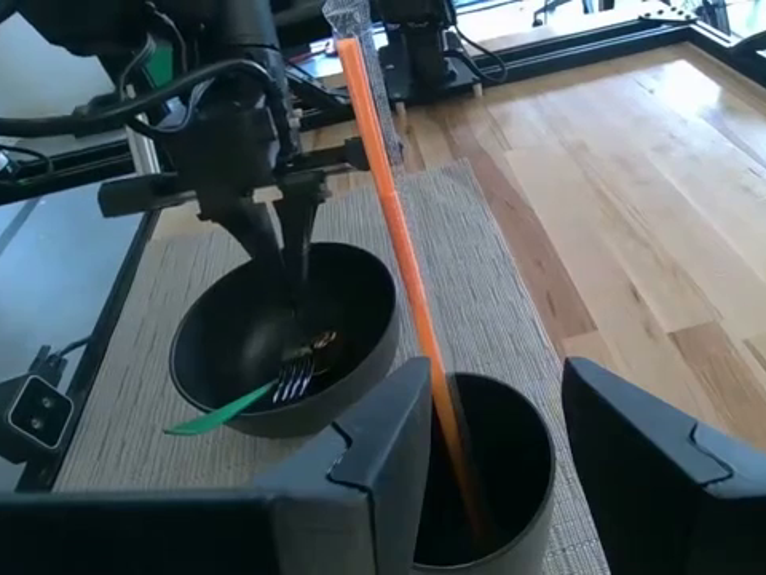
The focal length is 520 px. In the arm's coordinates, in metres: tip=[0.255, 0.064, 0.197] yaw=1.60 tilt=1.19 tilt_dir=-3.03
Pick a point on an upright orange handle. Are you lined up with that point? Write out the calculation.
Upright orange handle: at (398, 224)
Spot straight below the gripper: (542, 535)
Offset right in the picture ≈ -0.035 m
Offset up in the picture ≈ 0.087 m
Picture right, in the arm's axes = (cos(yaw), sin(yaw)) = (cos(1.60), sin(1.60)) = (-0.029, 1.000)
Picture up, in the arm's axes = (-sin(yaw), cos(yaw)) = (-1.000, -0.029)
Move = offset right × picture right + offset up × picture up = -0.035 × (-0.029, 1.000) + 0.087 × (-1.000, -0.029) = (-0.086, -0.038) m
Goal = tip + move = (0.255, 0.064) + (-0.086, -0.038) = (0.169, 0.026) m
Distance to move = √((-0.086)² + (-0.038)²) = 0.094 m
Lined up (within 0.02 m)? 0.094 ≥ 0.02, so no
